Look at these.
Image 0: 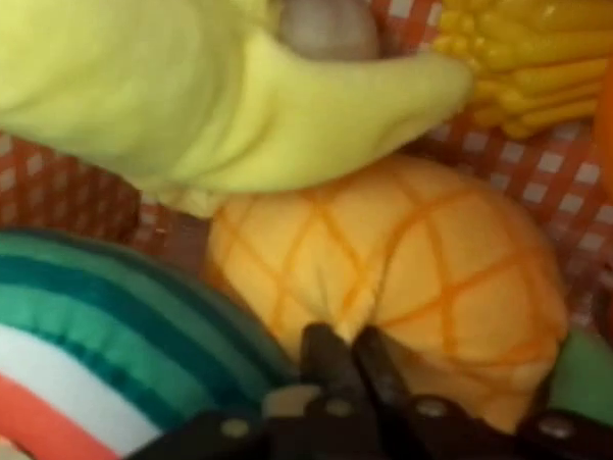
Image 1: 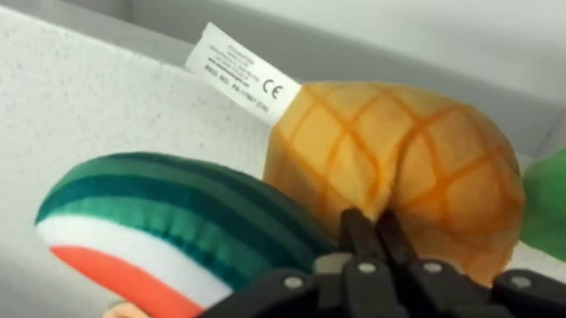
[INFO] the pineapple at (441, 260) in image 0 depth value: 6.7 in.
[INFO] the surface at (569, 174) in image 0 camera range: 8.9 in.
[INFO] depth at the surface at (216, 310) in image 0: 6.4 in.
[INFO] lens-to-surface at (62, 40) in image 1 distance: 12.1 in.
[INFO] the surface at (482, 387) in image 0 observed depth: 6.6 in.
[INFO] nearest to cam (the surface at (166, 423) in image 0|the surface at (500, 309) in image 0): The surface at (166, 423) in image 0.
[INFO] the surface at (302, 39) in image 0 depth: 6.9 in.
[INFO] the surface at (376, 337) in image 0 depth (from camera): 6.3 in.
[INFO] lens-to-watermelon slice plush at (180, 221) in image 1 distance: 5.7 in.
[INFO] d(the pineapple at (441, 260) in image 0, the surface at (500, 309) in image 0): 0.6 in.
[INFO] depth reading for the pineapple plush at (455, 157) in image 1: 6.5 in.
